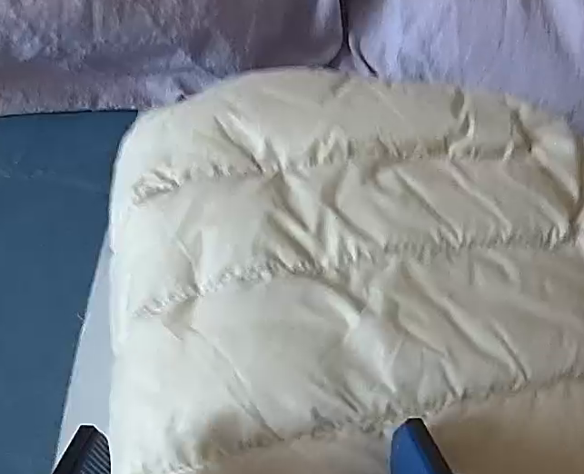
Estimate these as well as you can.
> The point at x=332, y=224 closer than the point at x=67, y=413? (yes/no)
yes
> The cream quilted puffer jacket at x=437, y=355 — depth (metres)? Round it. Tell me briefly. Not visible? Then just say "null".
Maybe 0.14 m.
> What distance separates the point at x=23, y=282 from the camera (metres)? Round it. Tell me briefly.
Looks like 0.25 m.
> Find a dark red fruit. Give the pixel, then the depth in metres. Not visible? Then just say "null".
null
